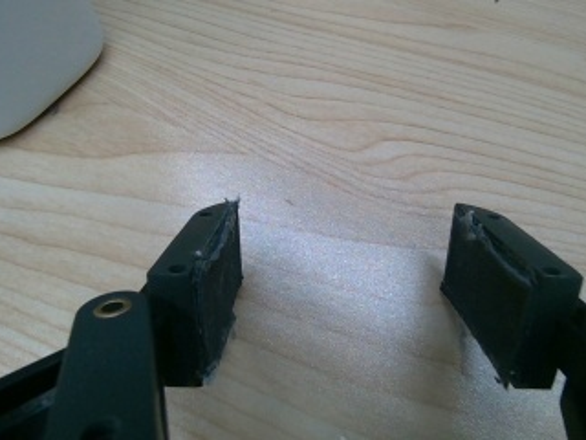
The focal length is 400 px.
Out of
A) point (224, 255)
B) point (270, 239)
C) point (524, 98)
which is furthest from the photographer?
point (524, 98)

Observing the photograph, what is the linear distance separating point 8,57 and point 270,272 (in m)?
0.10

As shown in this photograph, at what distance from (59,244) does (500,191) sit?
5.19 inches

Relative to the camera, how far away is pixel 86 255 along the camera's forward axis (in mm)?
114

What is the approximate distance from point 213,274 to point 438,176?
82mm

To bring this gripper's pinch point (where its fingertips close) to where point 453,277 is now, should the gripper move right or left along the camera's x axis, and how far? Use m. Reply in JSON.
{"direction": "right", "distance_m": 0.025}

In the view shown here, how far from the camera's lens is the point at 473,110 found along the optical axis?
0.447 feet

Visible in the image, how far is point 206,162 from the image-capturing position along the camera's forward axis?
0.13 meters

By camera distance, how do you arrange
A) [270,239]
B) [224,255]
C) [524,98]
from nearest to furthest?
1. [224,255]
2. [270,239]
3. [524,98]

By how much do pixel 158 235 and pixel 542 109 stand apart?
0.444 ft

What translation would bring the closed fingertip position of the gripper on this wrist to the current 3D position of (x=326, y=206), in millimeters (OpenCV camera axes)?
(-4, -11, 8)

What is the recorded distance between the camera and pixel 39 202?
0.12 meters

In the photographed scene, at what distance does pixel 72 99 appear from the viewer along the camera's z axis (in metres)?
0.14

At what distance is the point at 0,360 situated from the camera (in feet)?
0.33

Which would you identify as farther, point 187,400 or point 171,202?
point 171,202

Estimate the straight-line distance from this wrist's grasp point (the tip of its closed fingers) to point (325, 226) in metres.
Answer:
0.008

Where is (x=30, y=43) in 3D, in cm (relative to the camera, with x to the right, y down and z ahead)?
(-7.9, -5.3, 12.3)

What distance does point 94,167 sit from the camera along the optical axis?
0.424 feet

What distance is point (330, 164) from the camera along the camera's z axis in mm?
127

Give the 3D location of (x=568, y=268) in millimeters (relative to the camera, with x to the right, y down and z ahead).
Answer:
(46, 8, 63)

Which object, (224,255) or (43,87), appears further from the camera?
(43,87)

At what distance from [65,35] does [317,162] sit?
3.64 inches

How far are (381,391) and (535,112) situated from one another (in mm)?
109

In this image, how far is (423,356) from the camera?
0.320ft

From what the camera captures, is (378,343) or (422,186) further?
(422,186)

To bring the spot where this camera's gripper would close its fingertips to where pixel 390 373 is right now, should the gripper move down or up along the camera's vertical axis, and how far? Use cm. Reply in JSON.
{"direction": "down", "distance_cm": 3.1}

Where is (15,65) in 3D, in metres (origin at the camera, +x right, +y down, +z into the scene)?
(-0.083, -0.046, 0.123)
